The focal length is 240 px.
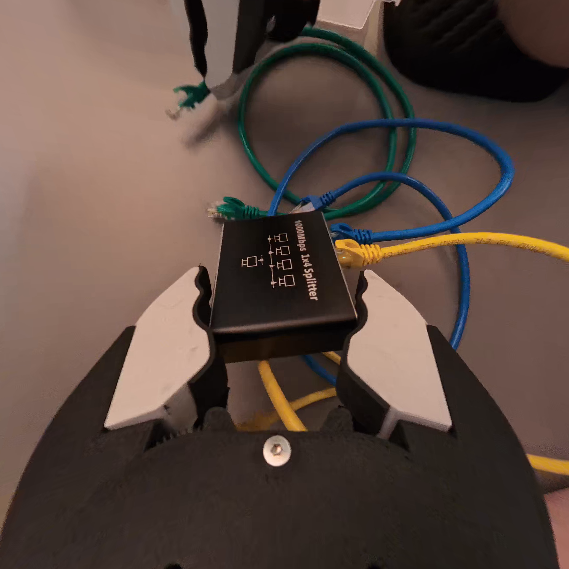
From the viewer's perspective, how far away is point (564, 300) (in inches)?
8.75

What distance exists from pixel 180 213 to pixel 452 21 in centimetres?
28.6

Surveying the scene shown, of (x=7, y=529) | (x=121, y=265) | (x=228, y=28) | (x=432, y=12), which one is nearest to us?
(x=7, y=529)

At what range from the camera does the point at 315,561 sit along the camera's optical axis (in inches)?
1.47

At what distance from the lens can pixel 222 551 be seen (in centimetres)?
3.8

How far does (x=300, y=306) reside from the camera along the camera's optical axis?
0.338 ft

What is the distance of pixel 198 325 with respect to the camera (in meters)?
0.087

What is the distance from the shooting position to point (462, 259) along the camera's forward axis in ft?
0.667

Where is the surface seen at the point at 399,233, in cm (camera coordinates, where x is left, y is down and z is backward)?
(-7.3, -3.2, -15.1)

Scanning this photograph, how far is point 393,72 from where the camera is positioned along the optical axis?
22.0 cm

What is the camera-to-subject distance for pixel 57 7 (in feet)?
0.619

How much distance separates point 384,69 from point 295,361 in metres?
0.265

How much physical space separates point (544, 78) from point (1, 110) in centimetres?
45.5

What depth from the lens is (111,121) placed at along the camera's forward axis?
0.615 ft

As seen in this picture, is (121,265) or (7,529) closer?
(7,529)

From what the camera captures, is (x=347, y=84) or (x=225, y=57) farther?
(x=347, y=84)

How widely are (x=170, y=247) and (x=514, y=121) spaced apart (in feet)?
1.109

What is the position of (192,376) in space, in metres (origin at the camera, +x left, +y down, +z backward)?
(0.026, 0.027, -0.069)

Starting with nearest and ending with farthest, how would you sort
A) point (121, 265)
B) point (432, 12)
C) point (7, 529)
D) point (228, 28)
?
1. point (7, 529)
2. point (228, 28)
3. point (121, 265)
4. point (432, 12)

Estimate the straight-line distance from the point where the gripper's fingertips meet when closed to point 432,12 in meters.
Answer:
0.267

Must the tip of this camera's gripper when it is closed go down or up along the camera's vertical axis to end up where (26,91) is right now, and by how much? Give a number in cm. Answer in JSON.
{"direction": "up", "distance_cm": 13.8}

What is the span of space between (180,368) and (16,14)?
1.029 feet

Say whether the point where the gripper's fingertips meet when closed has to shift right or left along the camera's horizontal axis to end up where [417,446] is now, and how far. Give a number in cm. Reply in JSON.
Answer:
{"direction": "right", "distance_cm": 3.0}

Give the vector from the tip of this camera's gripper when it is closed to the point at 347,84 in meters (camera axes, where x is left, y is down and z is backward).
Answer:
(-0.057, -0.170, -0.069)

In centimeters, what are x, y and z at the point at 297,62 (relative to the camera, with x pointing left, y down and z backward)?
(-1.2, -19.4, -20.9)

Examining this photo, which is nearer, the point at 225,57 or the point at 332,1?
the point at 225,57

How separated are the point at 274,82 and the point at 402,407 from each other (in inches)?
10.01
